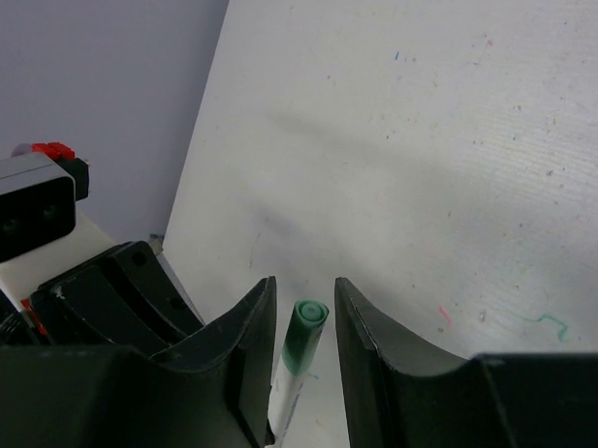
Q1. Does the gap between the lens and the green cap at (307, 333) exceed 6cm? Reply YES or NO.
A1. YES

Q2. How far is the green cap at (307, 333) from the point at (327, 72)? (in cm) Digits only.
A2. 29.2

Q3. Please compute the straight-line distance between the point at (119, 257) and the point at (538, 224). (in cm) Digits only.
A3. 22.3

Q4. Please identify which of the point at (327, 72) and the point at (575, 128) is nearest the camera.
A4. point at (575, 128)

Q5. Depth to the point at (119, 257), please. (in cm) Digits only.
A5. 20.1

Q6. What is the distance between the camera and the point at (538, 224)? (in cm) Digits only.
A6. 20.0

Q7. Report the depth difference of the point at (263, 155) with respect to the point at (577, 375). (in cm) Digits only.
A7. 39.6

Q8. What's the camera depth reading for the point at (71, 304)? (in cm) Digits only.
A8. 17.8

